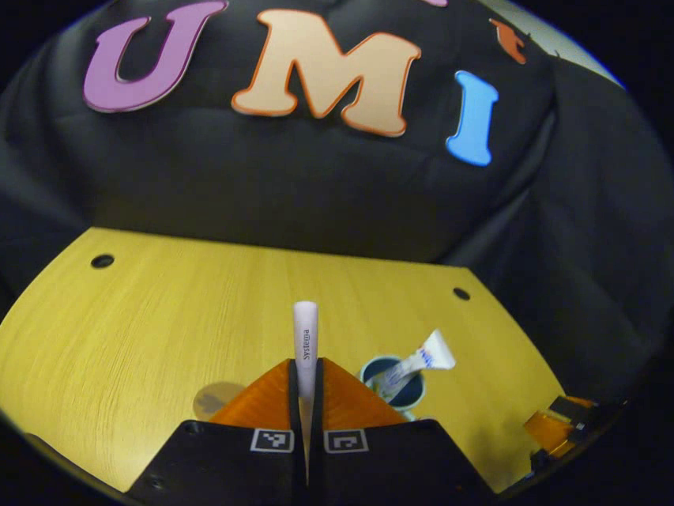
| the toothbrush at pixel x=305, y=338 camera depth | 4.6 in |
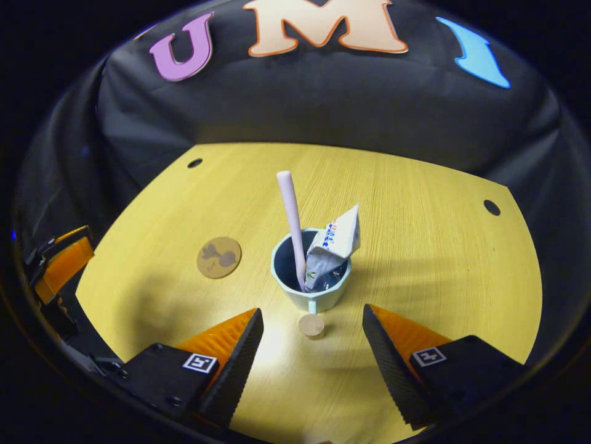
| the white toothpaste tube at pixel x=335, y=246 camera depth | 5.2 in |
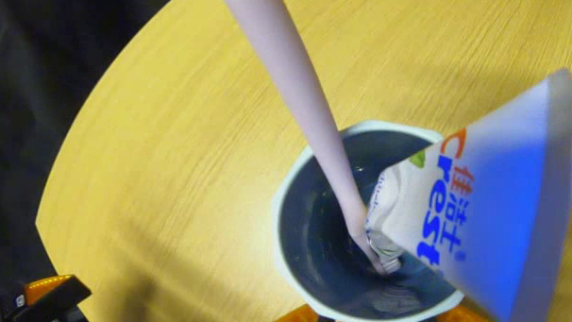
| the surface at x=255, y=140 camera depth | 11.6 in |
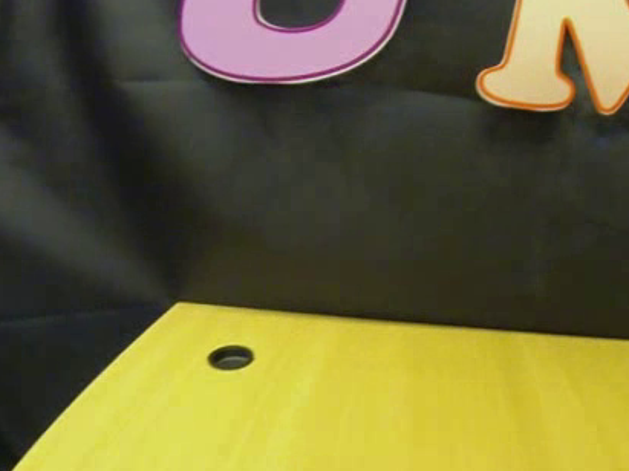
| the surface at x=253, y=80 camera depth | 20.6 in |
